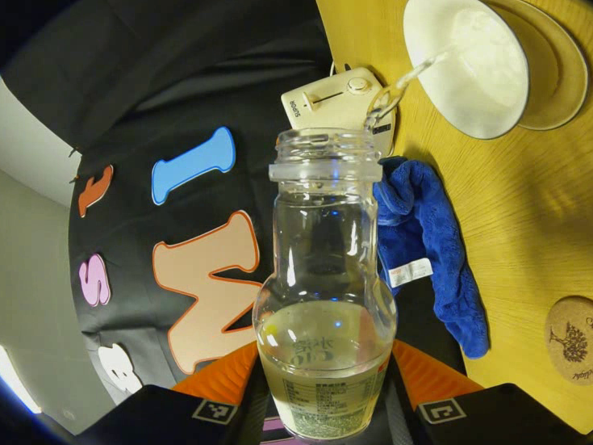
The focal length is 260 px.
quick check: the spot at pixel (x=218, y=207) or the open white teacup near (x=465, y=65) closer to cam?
That's the open white teacup near (x=465, y=65).
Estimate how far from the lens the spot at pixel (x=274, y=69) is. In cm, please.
About 58 cm.
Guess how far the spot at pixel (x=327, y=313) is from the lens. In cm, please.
8 cm from the camera.
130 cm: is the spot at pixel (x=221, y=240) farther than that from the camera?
no
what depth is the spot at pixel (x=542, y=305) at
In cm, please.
Approximately 13 cm.
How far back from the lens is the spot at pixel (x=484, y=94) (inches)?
Depth: 3 in.
